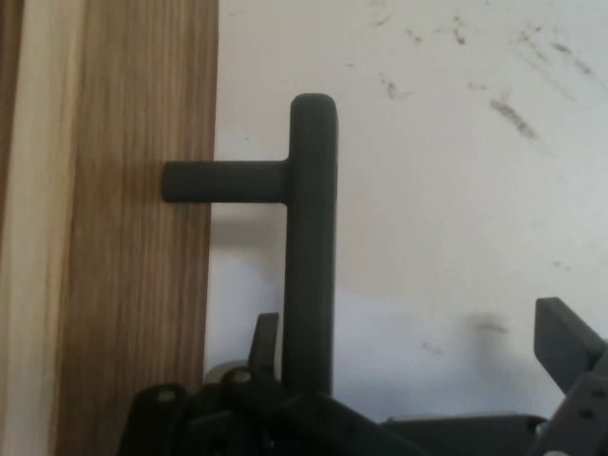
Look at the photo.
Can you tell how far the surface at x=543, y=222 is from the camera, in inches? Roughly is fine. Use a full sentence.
From the lens, the surface at x=543, y=222 is about 9 in away.

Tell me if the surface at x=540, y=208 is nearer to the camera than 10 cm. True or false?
false

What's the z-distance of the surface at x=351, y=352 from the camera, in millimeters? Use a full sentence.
The range from the camera to the surface at x=351, y=352 is 235 mm.

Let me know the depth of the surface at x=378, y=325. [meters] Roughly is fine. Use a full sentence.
In camera coordinates, the surface at x=378, y=325 has a depth of 0.24 m.

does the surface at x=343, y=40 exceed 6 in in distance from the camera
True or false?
true

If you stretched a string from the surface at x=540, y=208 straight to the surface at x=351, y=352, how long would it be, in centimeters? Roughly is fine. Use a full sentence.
distance from the surface at x=540, y=208 to the surface at x=351, y=352 is roughly 10 cm

